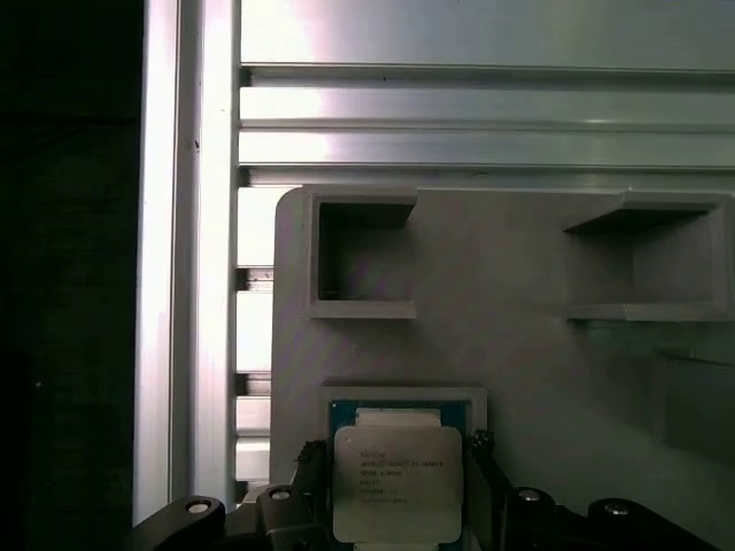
### Can you tell me whether point (64, 207) or point (247, 105) is closer to the camera?
a. point (247, 105) b. point (64, 207)
a

### Say the depth of point (170, 186).
a. 4.6 cm b. 8.9 cm c. 17.4 cm
c

### Estimate how far point (247, 105) lies from point (187, 137) in the physical scene.
a. 2.6 cm b. 4.1 cm
a

### Depth check: which is nearer the camera, point (187, 137) or point (57, 57)?
a. point (187, 137) b. point (57, 57)
a

### how far away is point (564, 467) from the camera in this shot
a. 16.6 cm b. 50.6 cm c. 29.0 cm
a

### I'd like the distance from the camera to point (540, 87).
a. 170.7 cm b. 18.2 cm c. 38.4 cm d. 81.0 cm
b

### distance point (64, 207) and point (564, 467)
a. 57.0 cm b. 115.3 cm c. 471.2 cm d. 233.0 cm
b

